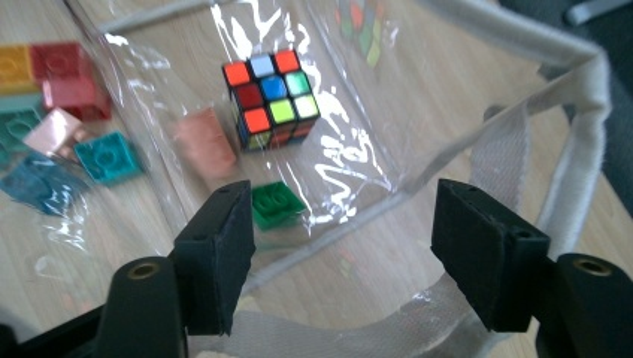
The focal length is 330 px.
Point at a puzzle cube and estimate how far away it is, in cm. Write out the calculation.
Pixel: (275, 108)
Opposite edges: (235, 109), (311, 90)
Size in the image = sqrt((311 - 235)^2 + (109 - 90)^2) = 78 px
Real size ≈ 5.7 cm
Distance from the camera = focal length * real size / size in the image = 330 * 5.7 / 78 = 24.1 cm
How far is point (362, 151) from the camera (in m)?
0.299
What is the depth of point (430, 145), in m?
0.317
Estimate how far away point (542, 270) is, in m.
0.068
